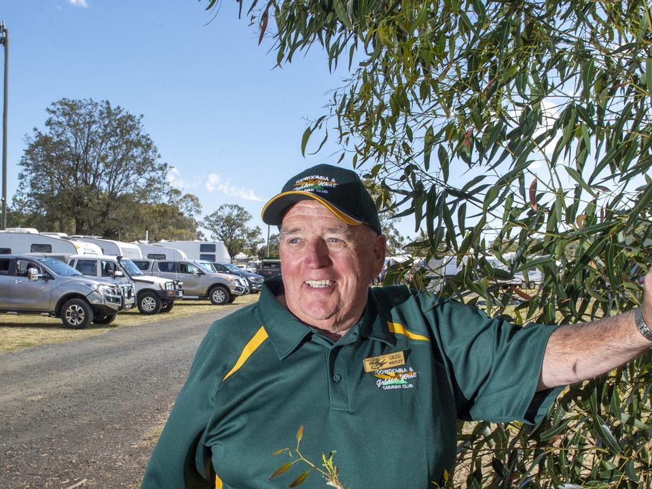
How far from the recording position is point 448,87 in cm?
236

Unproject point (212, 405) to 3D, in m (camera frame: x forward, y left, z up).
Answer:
(2.06, 0.34, -0.49)

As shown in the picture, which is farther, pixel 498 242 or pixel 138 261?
pixel 138 261

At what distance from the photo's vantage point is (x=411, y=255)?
2.44 m

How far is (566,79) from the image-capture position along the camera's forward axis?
2.10 m

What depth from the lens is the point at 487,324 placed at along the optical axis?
6.92 ft

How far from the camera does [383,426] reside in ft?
6.42

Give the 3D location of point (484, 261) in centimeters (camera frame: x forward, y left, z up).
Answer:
(218, -50, -5)

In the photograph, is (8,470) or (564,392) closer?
(564,392)

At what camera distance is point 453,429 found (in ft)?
6.75

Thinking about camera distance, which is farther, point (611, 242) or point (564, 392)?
point (564, 392)

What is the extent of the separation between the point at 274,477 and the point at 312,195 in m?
0.87

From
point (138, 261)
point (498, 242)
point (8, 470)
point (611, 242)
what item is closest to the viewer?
point (611, 242)

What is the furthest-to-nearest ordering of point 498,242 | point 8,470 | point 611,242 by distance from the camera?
point 8,470 → point 498,242 → point 611,242

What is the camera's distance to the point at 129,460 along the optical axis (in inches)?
236

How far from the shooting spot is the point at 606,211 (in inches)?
76.3

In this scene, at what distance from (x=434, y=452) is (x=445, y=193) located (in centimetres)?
81

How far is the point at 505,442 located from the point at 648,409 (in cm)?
42

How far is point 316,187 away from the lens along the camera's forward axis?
225 centimetres

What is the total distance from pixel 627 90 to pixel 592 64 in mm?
237

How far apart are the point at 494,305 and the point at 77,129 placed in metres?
45.5

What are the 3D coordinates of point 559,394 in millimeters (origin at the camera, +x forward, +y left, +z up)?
(2064, -698, -448)

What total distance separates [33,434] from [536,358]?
20.5 feet
